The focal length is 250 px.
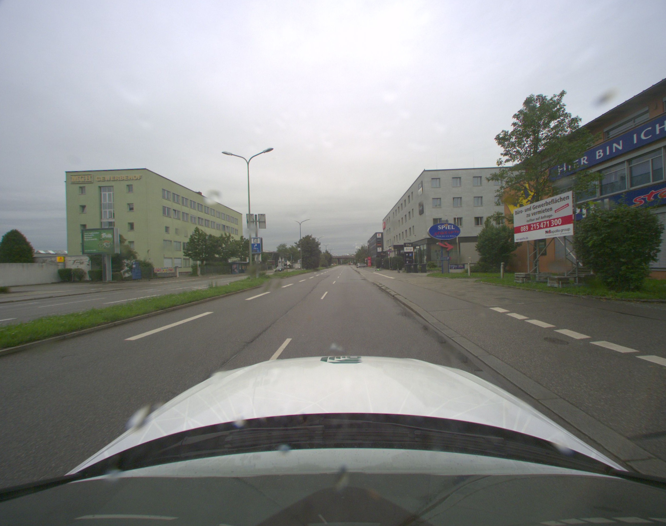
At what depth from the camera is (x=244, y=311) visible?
327 inches

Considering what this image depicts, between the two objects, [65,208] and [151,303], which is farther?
[65,208]

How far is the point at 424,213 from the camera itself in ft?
129

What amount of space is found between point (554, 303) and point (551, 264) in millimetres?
15647

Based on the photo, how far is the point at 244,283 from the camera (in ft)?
54.9

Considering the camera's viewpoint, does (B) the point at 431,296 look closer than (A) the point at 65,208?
Yes

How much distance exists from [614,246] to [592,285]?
102 inches

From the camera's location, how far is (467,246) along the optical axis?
38.4 m

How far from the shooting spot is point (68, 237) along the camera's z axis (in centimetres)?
4407

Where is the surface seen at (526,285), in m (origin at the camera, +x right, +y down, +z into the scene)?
(7.65, 0.94, 10.08)

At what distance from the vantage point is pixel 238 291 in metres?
13.8

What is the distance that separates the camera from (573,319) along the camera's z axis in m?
5.37

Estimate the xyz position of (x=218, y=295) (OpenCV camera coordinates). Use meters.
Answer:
(-5.66, 1.57, 11.79)

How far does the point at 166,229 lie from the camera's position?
161 feet

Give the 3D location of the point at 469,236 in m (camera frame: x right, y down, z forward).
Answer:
(20.38, -3.78, 38.48)

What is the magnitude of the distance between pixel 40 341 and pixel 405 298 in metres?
9.85

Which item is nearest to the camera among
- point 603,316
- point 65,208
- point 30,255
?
point 603,316

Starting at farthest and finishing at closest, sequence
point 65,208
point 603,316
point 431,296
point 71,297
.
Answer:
point 65,208, point 71,297, point 431,296, point 603,316

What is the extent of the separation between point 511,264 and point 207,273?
45.3 metres

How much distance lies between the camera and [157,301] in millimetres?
9096

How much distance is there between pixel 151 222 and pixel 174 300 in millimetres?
45865

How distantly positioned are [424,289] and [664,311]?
7.60m
